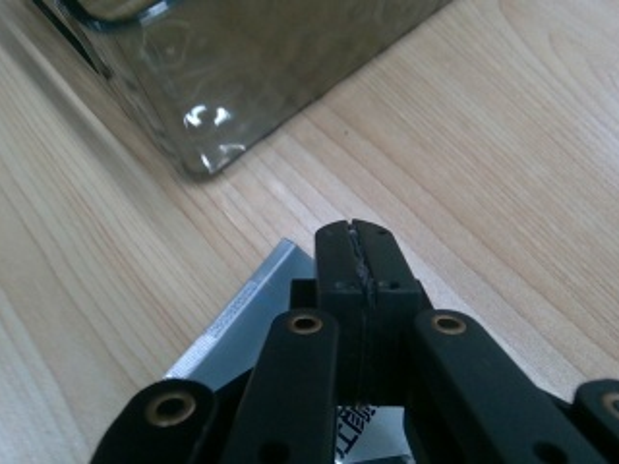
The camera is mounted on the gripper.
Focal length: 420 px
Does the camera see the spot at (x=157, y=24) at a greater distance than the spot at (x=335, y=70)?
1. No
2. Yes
1
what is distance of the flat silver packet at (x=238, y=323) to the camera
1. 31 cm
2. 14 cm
2
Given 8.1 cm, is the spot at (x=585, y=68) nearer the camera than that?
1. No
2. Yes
1
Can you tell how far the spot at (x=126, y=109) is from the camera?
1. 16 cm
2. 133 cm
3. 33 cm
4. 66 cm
1
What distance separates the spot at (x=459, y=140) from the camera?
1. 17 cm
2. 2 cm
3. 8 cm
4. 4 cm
1
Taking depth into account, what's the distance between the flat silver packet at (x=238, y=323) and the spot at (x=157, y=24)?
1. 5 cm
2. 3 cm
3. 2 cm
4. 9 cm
4
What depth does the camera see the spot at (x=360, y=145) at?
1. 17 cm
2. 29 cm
1
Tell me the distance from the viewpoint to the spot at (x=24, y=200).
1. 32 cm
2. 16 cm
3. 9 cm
2
